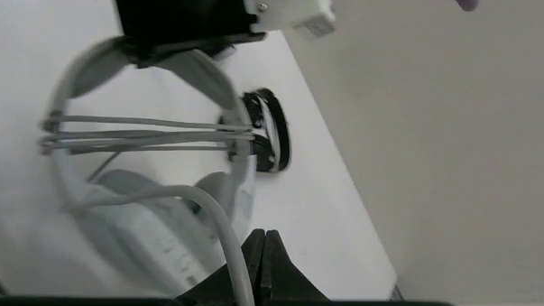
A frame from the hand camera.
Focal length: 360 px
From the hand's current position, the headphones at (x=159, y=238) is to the left.
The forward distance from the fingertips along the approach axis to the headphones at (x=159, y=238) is 4.3 cm.
